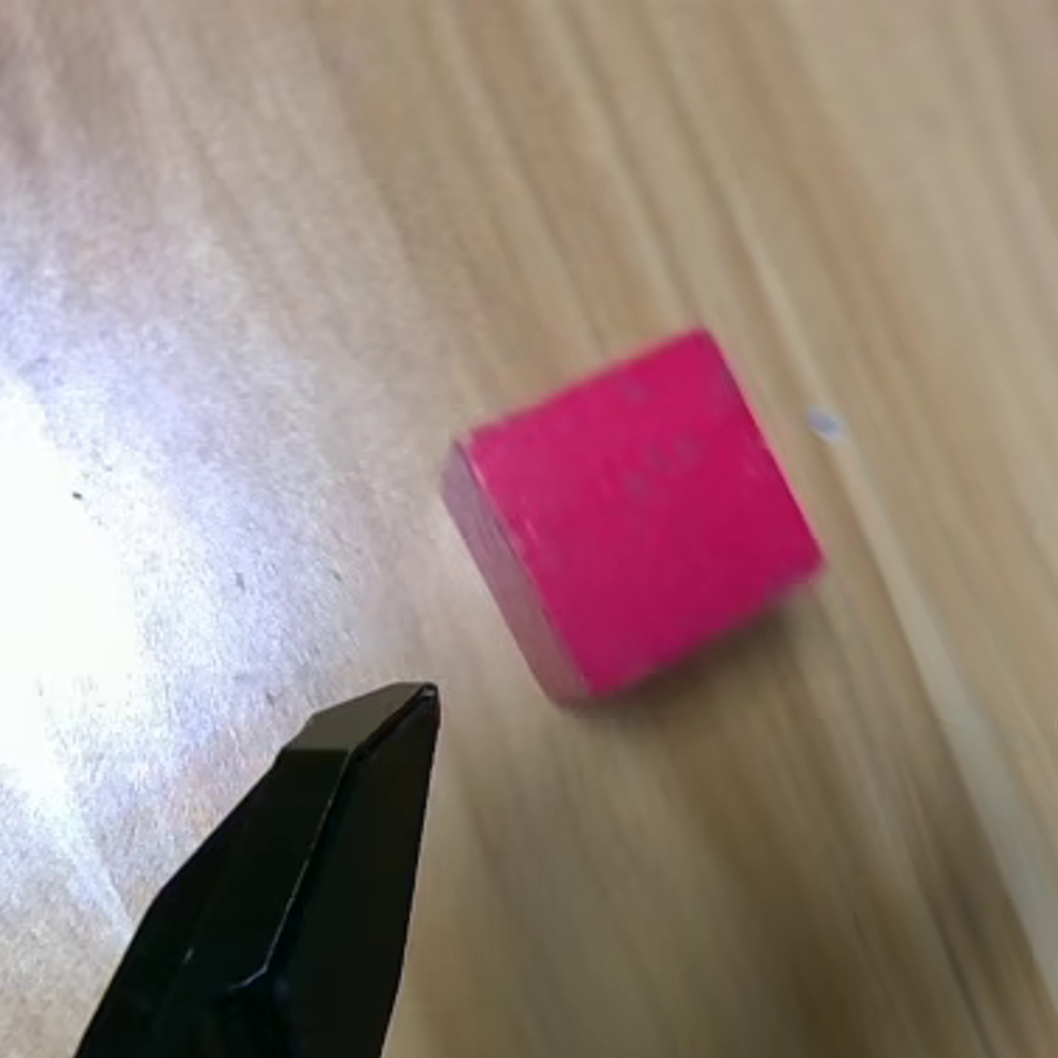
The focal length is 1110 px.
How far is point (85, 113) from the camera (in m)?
0.172
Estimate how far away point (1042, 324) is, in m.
0.209
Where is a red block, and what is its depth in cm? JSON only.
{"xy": [632, 526], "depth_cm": 14.8}
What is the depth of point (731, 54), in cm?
20.1
